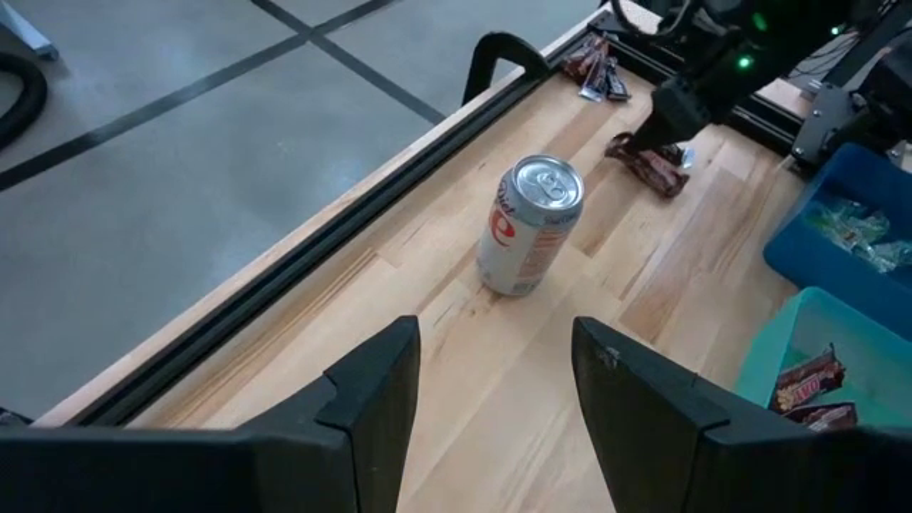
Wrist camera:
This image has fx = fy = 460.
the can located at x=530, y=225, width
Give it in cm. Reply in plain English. The real-world width of the can located at x=530, y=225 is close to 6.1 centimeters.
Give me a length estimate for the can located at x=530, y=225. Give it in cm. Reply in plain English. At full length, the can located at x=530, y=225 measures close to 12.6 centimeters.
